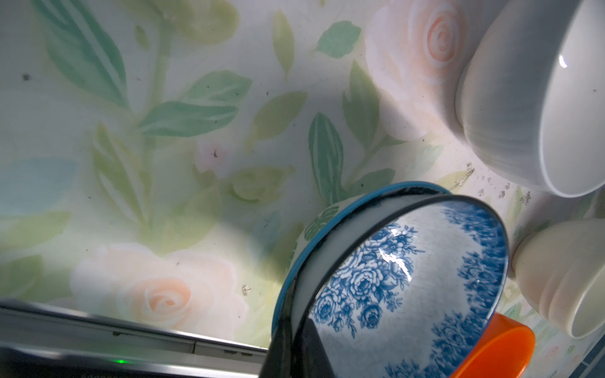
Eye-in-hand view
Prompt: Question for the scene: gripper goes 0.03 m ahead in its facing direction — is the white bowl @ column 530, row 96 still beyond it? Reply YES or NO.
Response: YES.

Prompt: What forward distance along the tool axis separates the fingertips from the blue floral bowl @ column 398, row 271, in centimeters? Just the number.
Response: 4.1

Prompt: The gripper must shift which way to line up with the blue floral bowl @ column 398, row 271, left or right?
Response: right

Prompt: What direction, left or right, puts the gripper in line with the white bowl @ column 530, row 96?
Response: right

